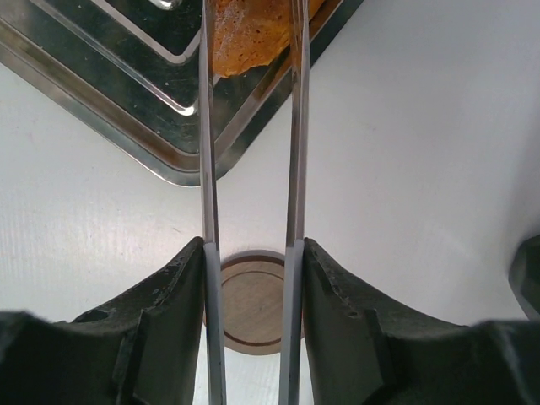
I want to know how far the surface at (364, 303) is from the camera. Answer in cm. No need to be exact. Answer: 8 centimeters
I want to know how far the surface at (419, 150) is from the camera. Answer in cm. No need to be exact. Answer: 24 centimeters
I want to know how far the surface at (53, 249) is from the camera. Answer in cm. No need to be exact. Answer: 27 centimeters
